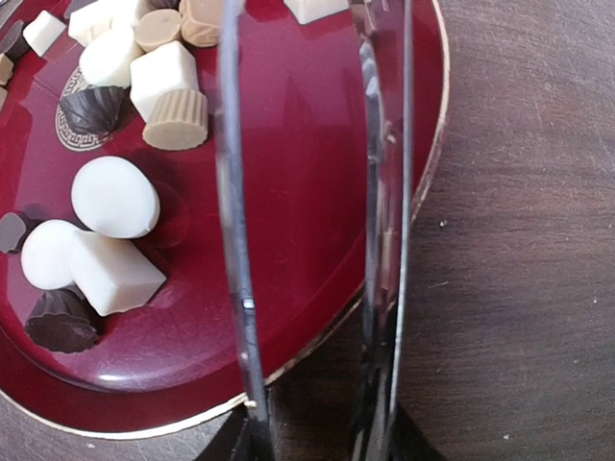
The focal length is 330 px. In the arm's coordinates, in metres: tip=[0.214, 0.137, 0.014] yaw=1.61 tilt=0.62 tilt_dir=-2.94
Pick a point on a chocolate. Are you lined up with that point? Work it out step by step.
Chocolate: at (115, 198)
Spot straight below the gripper: (320, 395)
Error right in the image ≈ -0.066 m
Error up in the image ≈ 0.066 m
Image right, in the arm's axes = (cos(yaw), sin(yaw)) = (cos(1.61), sin(1.61)) = (-0.039, 0.999)
Image up, in the arm's axes = (-sin(yaw), cos(yaw)) = (-0.999, -0.039)
Move = error right * image right + error up * image up = -0.066 * (-0.039, 0.999) + 0.066 * (-0.999, -0.039) = (-0.063, -0.069) m
Goal = tip + move = (0.214, 0.137) + (-0.063, -0.069) = (0.151, 0.068) m
Distance to move = sqrt((-0.063)^2 + (-0.069)^2) = 0.093 m
Lined up (within 0.02 m)? 0.093 >= 0.02, so no
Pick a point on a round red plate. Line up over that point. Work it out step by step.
Round red plate: at (307, 173)
Spot straight below the gripper: (320, 395)
Error right in the image ≈ -0.002 m
Error up in the image ≈ 0.075 m
Image right, in the arm's axes = (cos(yaw), sin(yaw)) = (cos(1.61), sin(1.61)) = (-0.039, 0.999)
Image up, in the arm's axes = (-sin(yaw), cos(yaw)) = (-0.999, -0.039)
Move = error right * image right + error up * image up = -0.002 * (-0.039, 0.999) + 0.075 * (-0.999, -0.039) = (-0.075, -0.005) m
Goal = tip + move = (0.214, 0.137) + (-0.075, -0.005) = (0.139, 0.132) m
Distance to move = sqrt((-0.075)^2 + (-0.005)^2) = 0.075 m
Lined up before moving (within 0.02 m)? 0.075 >= 0.02, so no
